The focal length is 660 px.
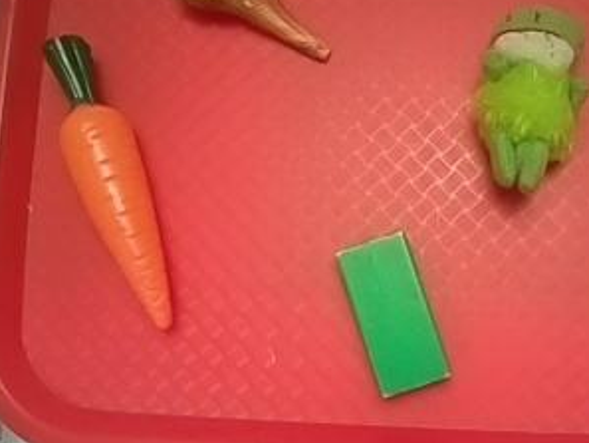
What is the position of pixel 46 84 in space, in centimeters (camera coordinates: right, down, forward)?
(-11.1, -6.1, 31.4)

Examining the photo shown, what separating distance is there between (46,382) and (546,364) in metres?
0.21

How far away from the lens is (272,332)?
27.2 cm

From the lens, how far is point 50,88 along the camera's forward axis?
313 mm

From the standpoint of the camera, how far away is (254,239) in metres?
0.28

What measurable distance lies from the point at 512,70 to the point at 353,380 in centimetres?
13.7

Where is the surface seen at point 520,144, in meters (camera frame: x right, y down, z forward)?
(0.084, -0.030, 0.240)

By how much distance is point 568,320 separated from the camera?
0.25 m

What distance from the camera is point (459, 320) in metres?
0.26

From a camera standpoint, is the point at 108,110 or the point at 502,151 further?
the point at 108,110

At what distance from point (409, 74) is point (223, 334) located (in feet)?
0.44

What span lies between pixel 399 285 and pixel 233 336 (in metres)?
0.07

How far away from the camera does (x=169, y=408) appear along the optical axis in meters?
0.28

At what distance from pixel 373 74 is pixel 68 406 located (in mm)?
190

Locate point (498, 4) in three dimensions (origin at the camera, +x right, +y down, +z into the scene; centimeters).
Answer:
(8.8, -9.5, 28.4)

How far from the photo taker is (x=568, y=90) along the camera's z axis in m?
0.25

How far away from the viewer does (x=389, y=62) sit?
0.29 m

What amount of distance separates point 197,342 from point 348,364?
0.209 feet

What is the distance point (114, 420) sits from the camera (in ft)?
0.90

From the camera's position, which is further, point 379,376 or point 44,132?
point 44,132
